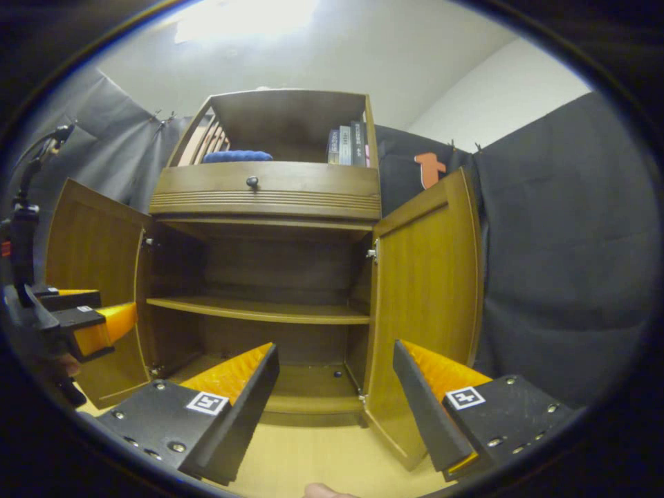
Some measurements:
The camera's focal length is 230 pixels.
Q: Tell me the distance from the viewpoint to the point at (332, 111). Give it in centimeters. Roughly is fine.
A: 67 centimeters
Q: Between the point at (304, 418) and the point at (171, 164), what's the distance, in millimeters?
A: 829 millimeters
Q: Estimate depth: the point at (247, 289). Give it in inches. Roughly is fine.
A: 29 inches
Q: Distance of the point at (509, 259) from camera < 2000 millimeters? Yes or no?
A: yes
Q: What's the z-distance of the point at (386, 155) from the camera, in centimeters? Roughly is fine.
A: 98 centimeters
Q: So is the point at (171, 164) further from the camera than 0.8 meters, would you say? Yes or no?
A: no
